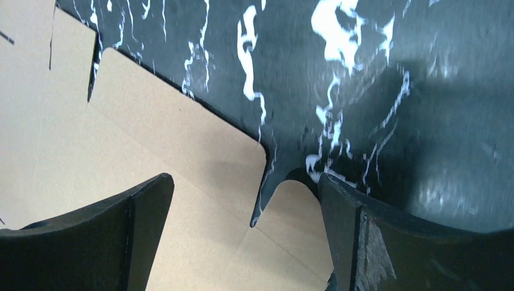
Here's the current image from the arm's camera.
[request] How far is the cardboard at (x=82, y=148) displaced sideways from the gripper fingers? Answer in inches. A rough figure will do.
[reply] left 6
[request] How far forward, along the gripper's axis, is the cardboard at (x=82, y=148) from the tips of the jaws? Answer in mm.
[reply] 79
